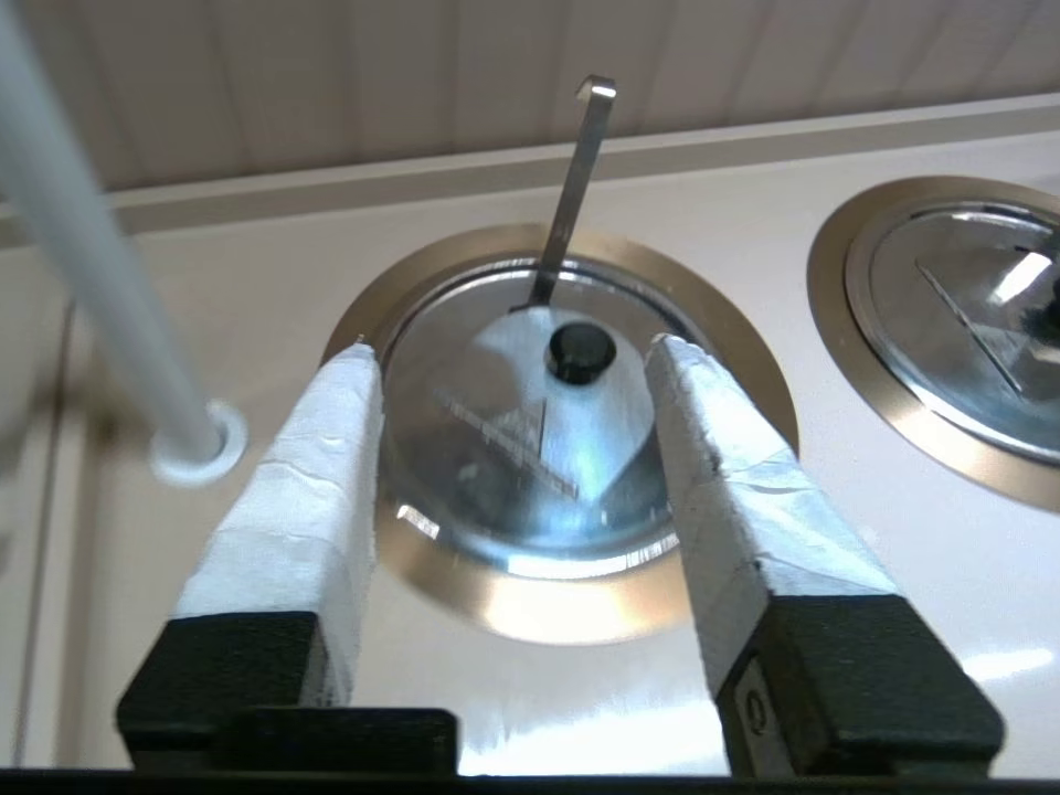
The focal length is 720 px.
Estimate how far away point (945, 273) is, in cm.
53.3
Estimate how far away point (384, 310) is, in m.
0.514
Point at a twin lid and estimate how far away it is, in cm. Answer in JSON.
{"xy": [958, 342], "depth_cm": 49.5}
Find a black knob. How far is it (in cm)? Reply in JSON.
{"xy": [579, 352], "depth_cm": 46.6}
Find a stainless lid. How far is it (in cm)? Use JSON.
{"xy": [517, 464], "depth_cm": 44.8}
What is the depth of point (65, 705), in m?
0.349
